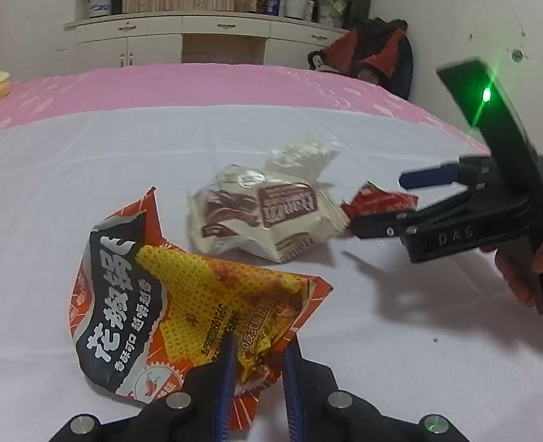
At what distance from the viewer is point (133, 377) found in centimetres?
11.7

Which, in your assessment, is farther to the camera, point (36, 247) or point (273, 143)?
point (273, 143)

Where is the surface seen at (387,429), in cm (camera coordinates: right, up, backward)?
(2.8, -4.7, -5.8)

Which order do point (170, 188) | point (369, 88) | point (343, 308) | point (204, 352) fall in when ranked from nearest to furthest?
1. point (204, 352)
2. point (343, 308)
3. point (170, 188)
4. point (369, 88)

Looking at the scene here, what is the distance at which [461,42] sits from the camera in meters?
1.367

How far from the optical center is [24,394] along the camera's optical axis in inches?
4.36

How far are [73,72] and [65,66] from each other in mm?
82

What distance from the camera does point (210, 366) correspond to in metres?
0.087

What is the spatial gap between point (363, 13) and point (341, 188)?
2614 mm

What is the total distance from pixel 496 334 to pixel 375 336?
11.0 centimetres

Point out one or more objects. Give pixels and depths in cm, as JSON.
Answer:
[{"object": "orange snack bag", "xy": [178, 314], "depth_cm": 11.6}]

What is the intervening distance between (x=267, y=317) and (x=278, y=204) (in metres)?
0.124

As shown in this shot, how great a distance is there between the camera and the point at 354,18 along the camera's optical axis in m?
2.012

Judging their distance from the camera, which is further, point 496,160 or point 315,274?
point 315,274

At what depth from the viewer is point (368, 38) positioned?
1859 millimetres

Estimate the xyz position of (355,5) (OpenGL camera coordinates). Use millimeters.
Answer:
(703, 1818, -2126)

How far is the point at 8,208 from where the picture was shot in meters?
0.247

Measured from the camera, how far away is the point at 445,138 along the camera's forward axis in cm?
63.6
